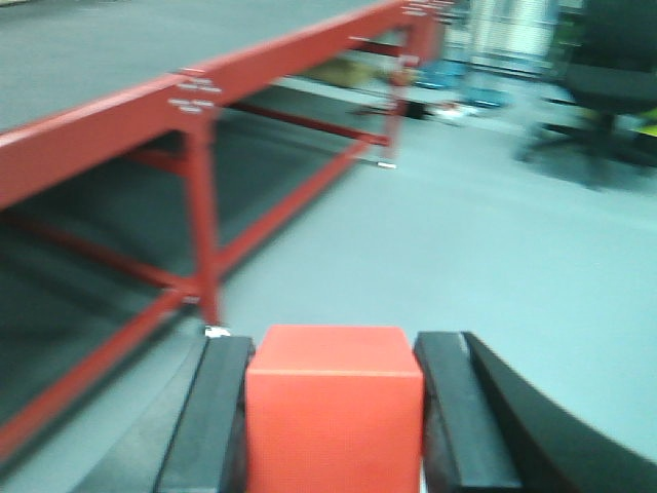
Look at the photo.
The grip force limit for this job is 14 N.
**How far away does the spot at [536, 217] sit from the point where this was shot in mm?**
2136

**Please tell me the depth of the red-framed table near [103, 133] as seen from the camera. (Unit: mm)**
905

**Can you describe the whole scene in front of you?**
My gripper is holding a red-orange block at the bottom of the view, above a pale blue-green floor. A long structure with a red metal frame and a dark gray top runs along the left side. In the blurry background there is a dark office chair on the right and some assorted items near the far end of the frame.

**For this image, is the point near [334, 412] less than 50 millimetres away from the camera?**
No.

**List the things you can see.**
A red-orange block, dark gripper fingers, a red-framed table, a dark office chair and a pale blue-green floor.

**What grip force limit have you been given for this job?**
14 N

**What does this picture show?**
It shows a red-orange block held between dark gripper fingers, with a long red-framed table and an office chair in the room beyond.

